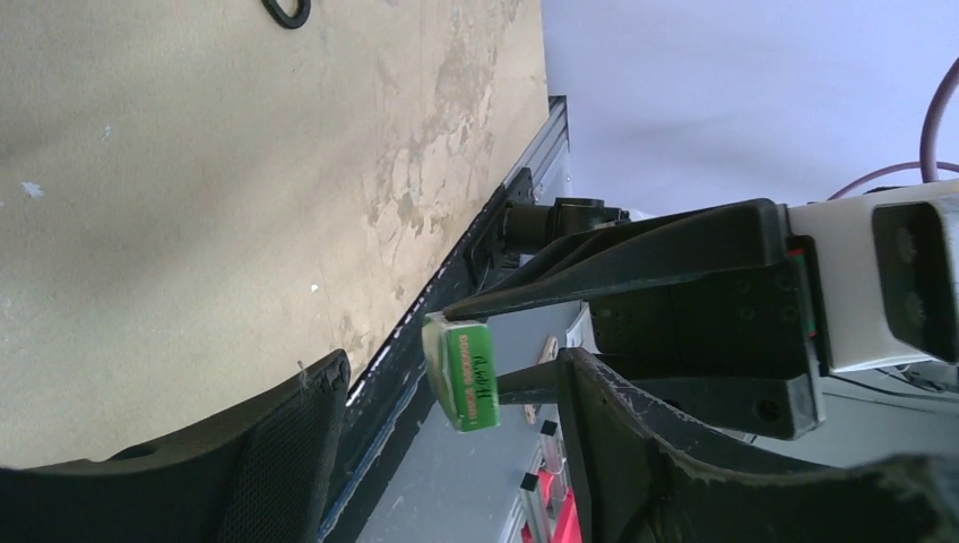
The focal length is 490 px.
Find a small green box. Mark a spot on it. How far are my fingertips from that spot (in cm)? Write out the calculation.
Where the fingertips would meet: at (461, 358), depth ≈ 14.8 cm
Small green box: at (457, 342), depth ≈ 15.9 cm
Ahead = object depth − fingertip depth = 15.9 − 14.8 = 1.1 cm
Right of the fingertips ≈ -0.2 cm
Down from the fingertips ≈ -0.4 cm
Distance = √(ahead² + right² + down²) = √(1.1² + (-0.2)² + (-0.4)²) = 1.2 cm
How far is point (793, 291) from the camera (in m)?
0.159
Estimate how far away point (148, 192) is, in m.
0.227
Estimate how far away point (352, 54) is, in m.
0.339
